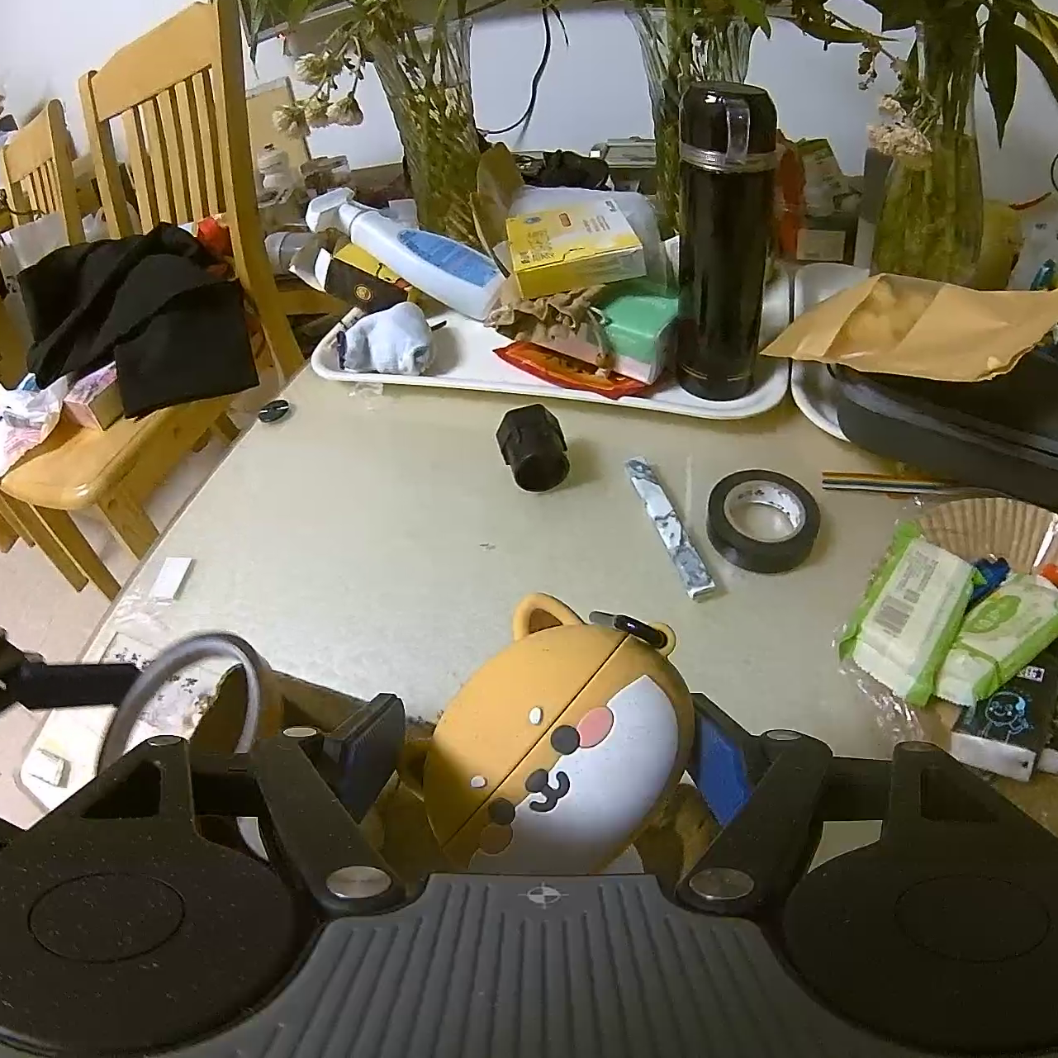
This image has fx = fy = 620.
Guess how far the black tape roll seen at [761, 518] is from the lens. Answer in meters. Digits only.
0.381
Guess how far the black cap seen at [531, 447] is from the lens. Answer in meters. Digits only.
0.394
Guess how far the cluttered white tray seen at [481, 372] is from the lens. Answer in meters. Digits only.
0.505
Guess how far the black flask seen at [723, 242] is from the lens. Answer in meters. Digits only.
0.356
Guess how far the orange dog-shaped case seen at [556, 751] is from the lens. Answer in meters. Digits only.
0.109
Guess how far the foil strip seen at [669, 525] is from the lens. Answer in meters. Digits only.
0.374
